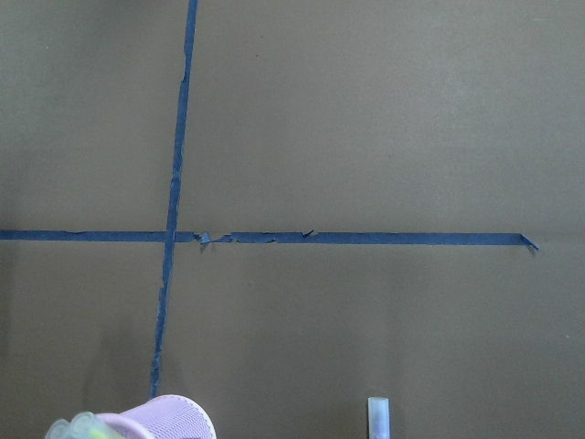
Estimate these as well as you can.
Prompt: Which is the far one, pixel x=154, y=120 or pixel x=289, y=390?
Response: Pixel x=154, y=120

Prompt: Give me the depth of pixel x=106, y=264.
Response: 40.3 cm

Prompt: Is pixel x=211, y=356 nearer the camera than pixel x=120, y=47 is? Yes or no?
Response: Yes

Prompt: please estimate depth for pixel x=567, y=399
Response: 31.7 cm

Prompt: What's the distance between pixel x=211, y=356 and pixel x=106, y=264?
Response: 13.6 cm

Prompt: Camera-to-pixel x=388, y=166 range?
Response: 38.0 cm

